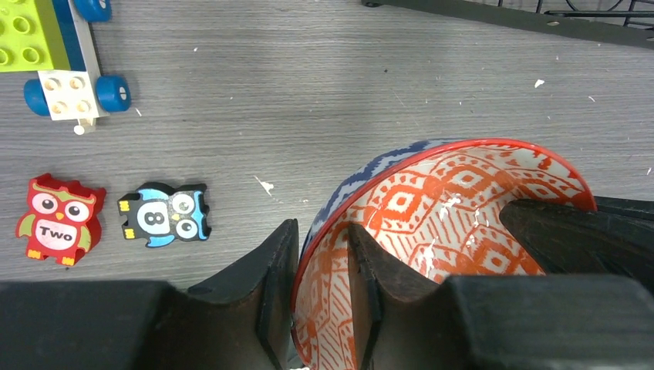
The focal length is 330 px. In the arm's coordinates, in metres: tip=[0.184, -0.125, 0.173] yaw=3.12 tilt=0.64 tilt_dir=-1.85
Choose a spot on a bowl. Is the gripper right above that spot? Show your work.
Bowl: pixel (429, 200)
Going straight down, the gripper lands at: (290, 162)
Offset right in the picture ≈ 0.053 m
Offset up in the picture ≈ 0.009 m (measured parallel to the ground, though from here the point appears below the landing spot)
Picture right, in the arm's axes = (cos(yaw), sin(yaw)) = (cos(3.12), sin(3.12)) = (-1.000, 0.022)
Picture up, in the arm's axes = (-sin(yaw), cos(yaw)) = (-0.022, -1.000)
Move = offset right · picture right + offset up · picture up = 0.053 · (-1.000, 0.022) + 0.009 · (-0.022, -1.000) = (-0.053, -0.008) m
Target = tip + move = (0.184, -0.125) + (-0.053, -0.008) = (0.131, -0.133) m
Distance to move = √((-0.053)² + (-0.008)²) = 0.054 m
Lined up (within 0.02 m)? 0.054 ≥ 0.02, so no
